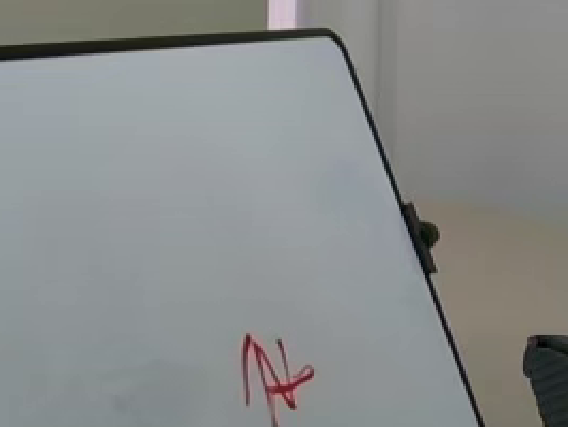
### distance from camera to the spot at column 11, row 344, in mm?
191 mm

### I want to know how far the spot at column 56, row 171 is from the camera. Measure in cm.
22.1 cm

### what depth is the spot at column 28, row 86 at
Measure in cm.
22.2 cm

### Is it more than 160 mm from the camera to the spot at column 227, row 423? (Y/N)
Y

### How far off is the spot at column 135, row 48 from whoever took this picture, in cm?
26.5 cm

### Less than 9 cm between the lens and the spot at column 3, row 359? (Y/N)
N

